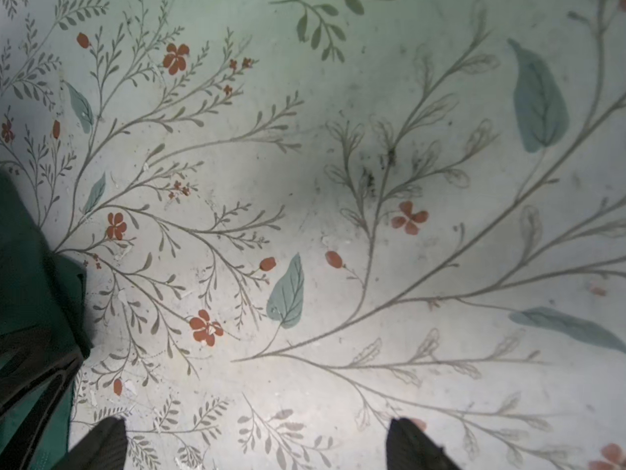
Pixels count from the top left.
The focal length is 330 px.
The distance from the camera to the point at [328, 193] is 144 millimeters.
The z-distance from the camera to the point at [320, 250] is 148 millimeters.
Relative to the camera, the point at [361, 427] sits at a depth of 151 millimeters.
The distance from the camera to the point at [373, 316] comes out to 145 millimeters.
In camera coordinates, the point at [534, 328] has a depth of 132 millimeters.
